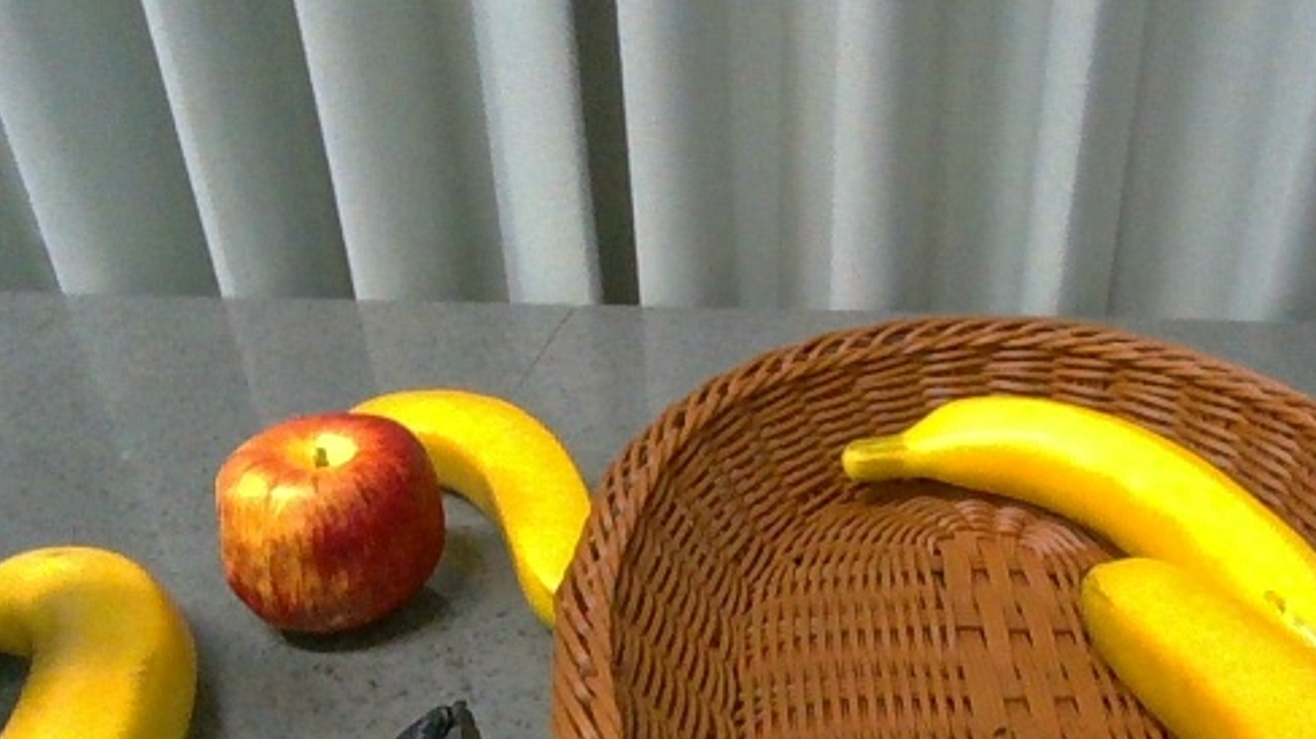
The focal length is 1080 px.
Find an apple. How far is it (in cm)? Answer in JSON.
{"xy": [330, 497], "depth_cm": 33.8}
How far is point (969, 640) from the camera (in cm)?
34.7
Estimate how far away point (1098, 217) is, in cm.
63.1
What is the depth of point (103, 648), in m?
0.294
